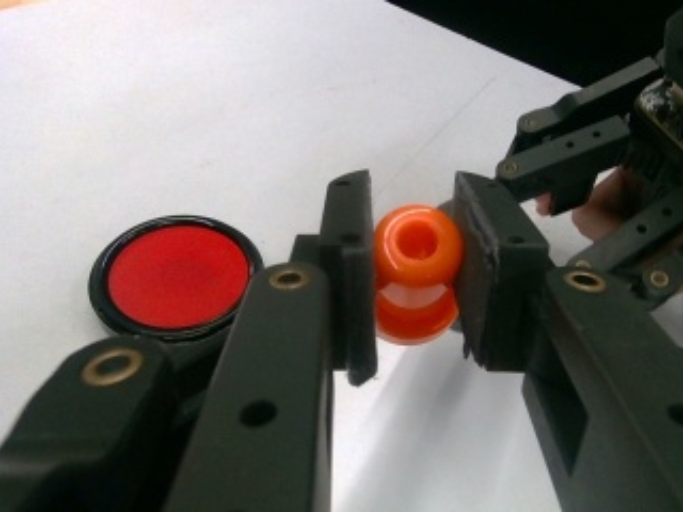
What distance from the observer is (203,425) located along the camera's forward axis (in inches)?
2.02

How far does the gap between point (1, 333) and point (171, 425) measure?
15.9cm

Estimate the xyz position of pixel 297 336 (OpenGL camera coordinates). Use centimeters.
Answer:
(-0.6, -1.1, -6.4)

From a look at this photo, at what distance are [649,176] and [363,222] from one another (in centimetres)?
13.4

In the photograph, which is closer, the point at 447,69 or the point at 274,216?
the point at 274,216

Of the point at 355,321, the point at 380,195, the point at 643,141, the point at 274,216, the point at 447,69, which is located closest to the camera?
the point at 355,321

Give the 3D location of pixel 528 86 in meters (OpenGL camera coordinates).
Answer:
(0.174, 0.158, -0.416)

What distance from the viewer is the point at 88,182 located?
0.24 m

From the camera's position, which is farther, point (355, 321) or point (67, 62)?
point (67, 62)

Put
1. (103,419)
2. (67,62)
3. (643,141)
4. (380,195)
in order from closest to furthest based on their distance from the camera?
(103,419), (643,141), (380,195), (67,62)

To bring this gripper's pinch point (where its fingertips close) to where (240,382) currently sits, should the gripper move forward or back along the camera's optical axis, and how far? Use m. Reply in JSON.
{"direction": "back", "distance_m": 0.050}

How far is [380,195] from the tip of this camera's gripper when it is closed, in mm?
171

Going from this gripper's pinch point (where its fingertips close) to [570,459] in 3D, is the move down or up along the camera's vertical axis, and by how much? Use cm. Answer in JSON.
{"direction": "down", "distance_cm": 3.5}

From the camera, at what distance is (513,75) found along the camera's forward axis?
423 millimetres

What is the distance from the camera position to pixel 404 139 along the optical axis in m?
0.32

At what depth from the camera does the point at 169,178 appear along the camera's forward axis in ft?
0.84

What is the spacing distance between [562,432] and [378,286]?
4.6cm

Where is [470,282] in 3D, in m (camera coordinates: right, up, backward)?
(0.026, -0.005, -0.092)

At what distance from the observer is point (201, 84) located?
0.32 meters

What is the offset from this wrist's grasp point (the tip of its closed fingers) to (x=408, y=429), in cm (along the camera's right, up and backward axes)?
(1.3, -7.4, -7.5)

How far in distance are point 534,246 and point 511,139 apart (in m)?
0.30

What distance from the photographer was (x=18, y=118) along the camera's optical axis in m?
0.27

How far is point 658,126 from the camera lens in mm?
148

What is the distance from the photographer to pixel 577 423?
69mm

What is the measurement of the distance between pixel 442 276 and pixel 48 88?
0.29 metres

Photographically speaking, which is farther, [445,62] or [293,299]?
[445,62]

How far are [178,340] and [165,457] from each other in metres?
0.12
